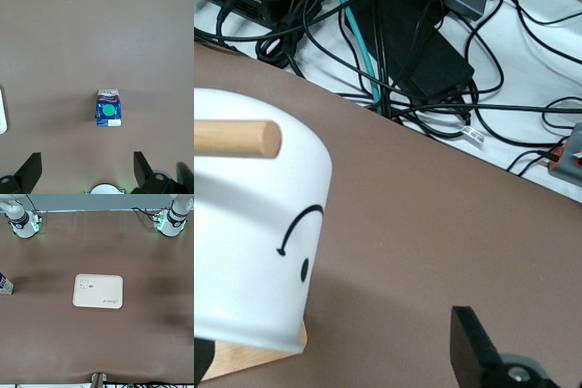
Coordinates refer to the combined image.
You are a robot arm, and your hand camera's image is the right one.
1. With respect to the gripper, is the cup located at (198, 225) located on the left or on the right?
left
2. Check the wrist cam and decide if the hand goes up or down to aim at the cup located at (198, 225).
up
